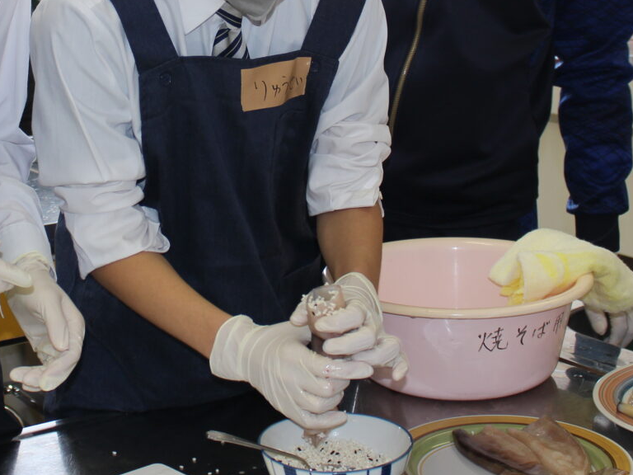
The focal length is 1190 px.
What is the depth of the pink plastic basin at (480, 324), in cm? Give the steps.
Edge pixels: (379, 287), (591, 287)
Actual size ≈ 25.9 cm
Size in pixels = 591 - 379 = 212 px
Depth = focal length × actual size / size in pixels = 1190 × 25.9 / 212 = 145.4 cm
